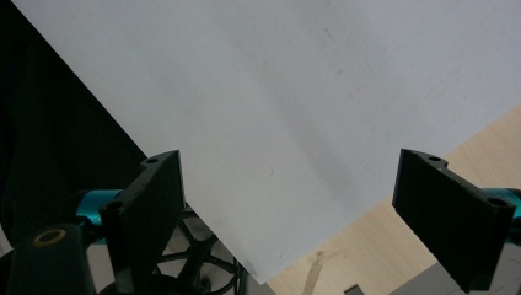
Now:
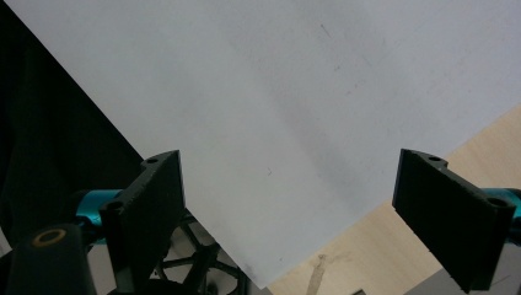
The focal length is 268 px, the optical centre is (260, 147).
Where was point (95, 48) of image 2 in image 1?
[99, 46]
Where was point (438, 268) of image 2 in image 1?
[429, 264]
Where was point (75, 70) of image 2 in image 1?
[79, 67]
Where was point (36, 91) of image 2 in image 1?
[38, 87]
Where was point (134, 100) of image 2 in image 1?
[139, 98]
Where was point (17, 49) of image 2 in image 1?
[19, 44]
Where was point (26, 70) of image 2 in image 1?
[28, 66]
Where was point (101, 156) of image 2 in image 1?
[103, 153]
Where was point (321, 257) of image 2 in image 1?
[319, 254]
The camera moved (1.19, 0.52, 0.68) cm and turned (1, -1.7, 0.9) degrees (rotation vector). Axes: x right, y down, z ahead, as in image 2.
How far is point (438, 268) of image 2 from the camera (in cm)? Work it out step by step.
In image 1: (429, 264)
Lens distortion: small
Without the rotation = (429, 264) rotated by (-1, 1.7, -0.9) degrees = (444, 269)
Disparity in x = 444 - 438 = 6 px, too small to triangulate
Estimated depth ≈ 30.9 cm
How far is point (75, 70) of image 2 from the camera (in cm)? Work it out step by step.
In image 1: (79, 67)
Lens distortion: small
Without the rotation = (79, 67) rotated by (-1, 1.7, -0.9) degrees = (90, 76)
Disparity in x = 90 - 75 = 15 px
Pixels from centre = 90 - 260 = -170 px
Depth = (focal length × move right - pixels from centre × move ahead) / disparity = (268 × 1.19 - (-170) × 0.68) / 15 = (318.92 - (-115.6)) / 15 = 434.52 / 15 = 29.0 cm
